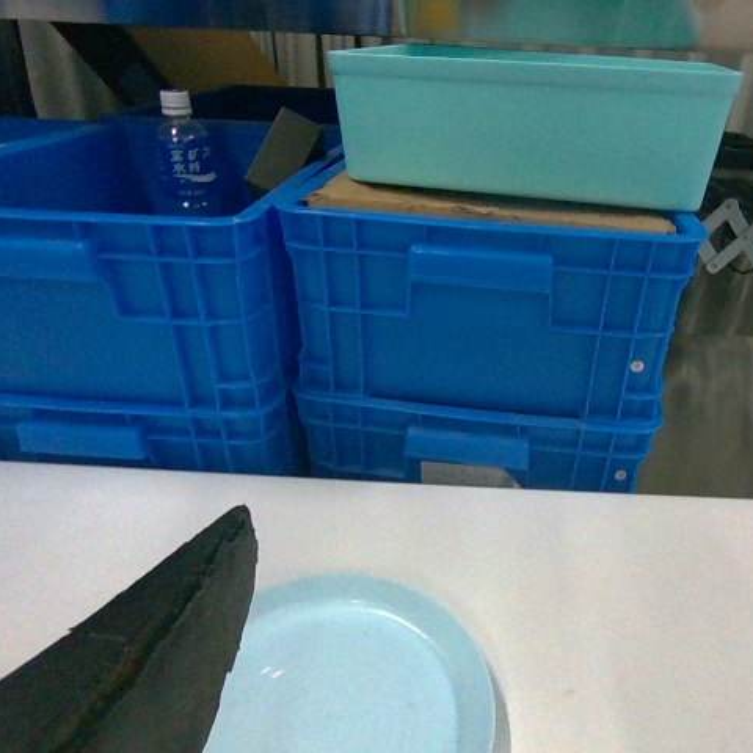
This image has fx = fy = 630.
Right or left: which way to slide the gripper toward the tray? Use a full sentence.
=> In this image, the tray sits on the gripper's left.
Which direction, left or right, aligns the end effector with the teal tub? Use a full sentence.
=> Aligning the TCP with the teal tub requires a shift to the right.
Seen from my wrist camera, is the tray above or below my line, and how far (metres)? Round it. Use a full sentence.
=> Seen from the wrist camera, the tray sits off the gripper axis vertically, at 0.25 m down.
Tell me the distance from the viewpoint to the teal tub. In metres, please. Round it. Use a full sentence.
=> Measured from the camera, the teal tub is 0.48 m away.
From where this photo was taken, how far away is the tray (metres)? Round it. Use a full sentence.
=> The estimated depth of the tray from the camera is 0.36 m.
